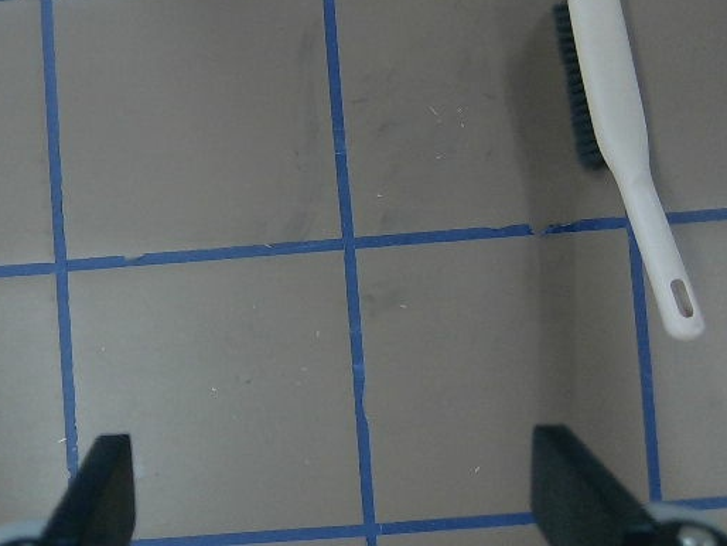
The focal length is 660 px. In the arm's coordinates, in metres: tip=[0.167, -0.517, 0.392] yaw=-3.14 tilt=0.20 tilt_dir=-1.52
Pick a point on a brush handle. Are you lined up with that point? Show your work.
Brush handle: pixel (676, 299)
Going straight down, the gripper lands at: (303, 322)
Error right in the picture ≈ 0.261 m
Error up in the picture ≈ 0.019 m
Picture right, in the arm's axes = (cos(yaw), sin(yaw)) = (cos(-3.14), sin(-3.14)) = (-1.000, -0.002)
Picture up, in the arm's axes = (-sin(yaw), cos(yaw)) = (0.002, -1.000)
Move = error right * picture right + error up * picture up = 0.261 * (-1.000, -0.002) + 0.019 * (0.002, -1.000) = (-0.261, -0.020) m
Goal = tip + move = (0.167, -0.517) + (-0.261, -0.020) = (-0.094, -0.537) m
Distance to move = sqrt((-0.261)^2 + (-0.020)^2) = 0.262 m
Lined up (within 0.02 m)? 0.262 >= 0.02, so no
